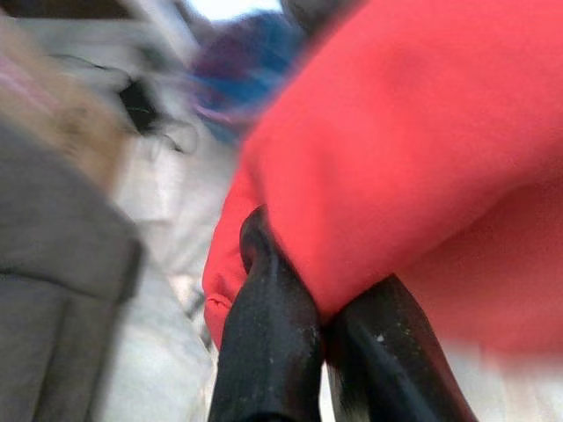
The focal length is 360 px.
[INFO] more distant of the surface at 347,120 / the surface at 181,214: the surface at 181,214
[INFO] the surface at 215,305 depth: 10.4 cm
[INFO] more distant: the surface at 236,341 or the surface at 76,102: the surface at 76,102
[INFO] the surface at 325,192 z-depth: 6.5 cm
[INFO] measured distance the surface at 76,102 to the surface at 325,192: 96.2 cm
